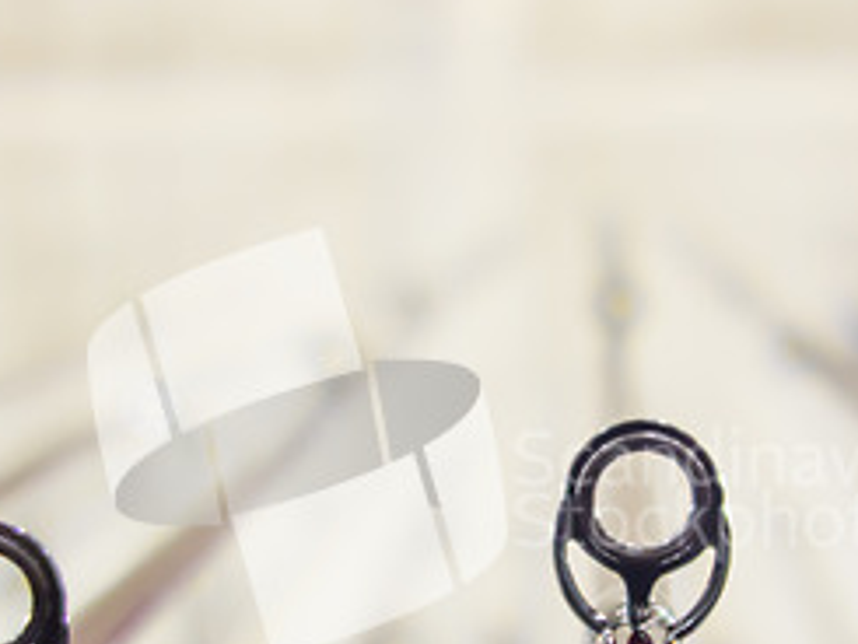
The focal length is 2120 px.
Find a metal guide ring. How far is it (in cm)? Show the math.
Location: (632, 554)
Endpoints: (639, 421), (639, 617)
Apparent size = 617 - 421 = 196 px
Physical size ≈ 1.1 cm
Depth = focal length * physical size / apparent size = 2120 * 1.1 / 196 = 11.9 cm
